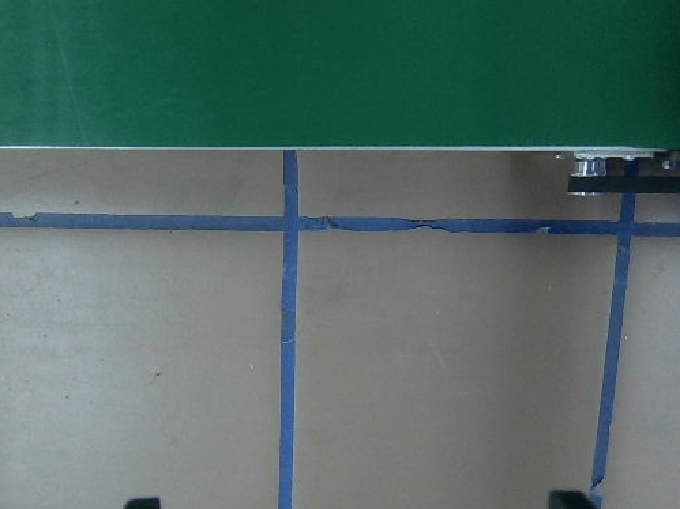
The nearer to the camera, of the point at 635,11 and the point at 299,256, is the point at 635,11.
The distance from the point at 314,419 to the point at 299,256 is 12.3 cm.
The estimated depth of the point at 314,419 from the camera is 46.6 cm.
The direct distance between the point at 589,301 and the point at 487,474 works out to 15.1 cm.
